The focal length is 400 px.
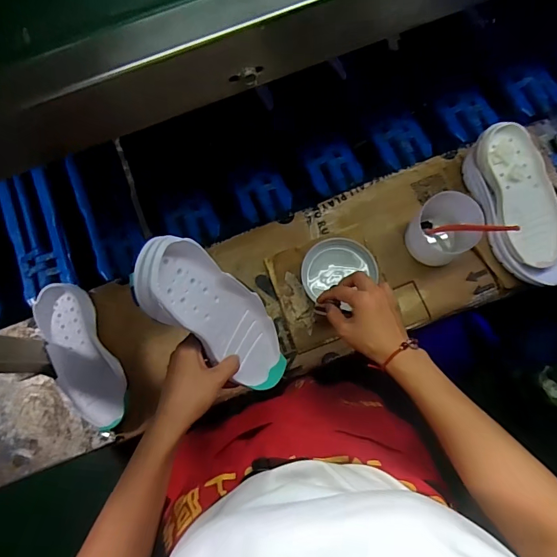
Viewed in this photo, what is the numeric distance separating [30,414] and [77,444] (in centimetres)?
9.1

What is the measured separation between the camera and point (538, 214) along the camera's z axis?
24.70 inches

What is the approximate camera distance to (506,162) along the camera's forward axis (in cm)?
62.6

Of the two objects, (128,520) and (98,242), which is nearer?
(128,520)

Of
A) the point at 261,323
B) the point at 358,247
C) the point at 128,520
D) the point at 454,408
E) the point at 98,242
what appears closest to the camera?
the point at 128,520

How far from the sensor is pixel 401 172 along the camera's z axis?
697 millimetres

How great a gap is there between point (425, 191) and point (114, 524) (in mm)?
636

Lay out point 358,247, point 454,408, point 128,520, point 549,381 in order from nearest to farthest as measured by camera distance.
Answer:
point 128,520 → point 454,408 → point 358,247 → point 549,381

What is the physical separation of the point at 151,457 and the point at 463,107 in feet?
2.625

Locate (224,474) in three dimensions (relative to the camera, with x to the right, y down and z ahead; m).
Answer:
(-0.057, 0.206, 0.420)

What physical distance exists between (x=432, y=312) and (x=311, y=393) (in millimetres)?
235

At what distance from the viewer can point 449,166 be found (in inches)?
27.46

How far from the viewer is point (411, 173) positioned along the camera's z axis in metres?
0.698

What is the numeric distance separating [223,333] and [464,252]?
0.432 metres

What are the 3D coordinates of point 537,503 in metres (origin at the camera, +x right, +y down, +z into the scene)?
(0.220, 0.191, 0.339)

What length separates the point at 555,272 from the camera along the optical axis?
2.043 ft

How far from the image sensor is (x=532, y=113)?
773mm

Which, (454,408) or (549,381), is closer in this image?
(454,408)

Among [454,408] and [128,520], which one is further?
[454,408]

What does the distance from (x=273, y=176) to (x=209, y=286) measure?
0.374 metres

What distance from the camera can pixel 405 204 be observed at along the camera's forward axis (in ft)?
2.271

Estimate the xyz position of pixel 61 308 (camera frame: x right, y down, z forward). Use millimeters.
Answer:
(-349, 49, 643)

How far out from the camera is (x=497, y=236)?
63.6 centimetres
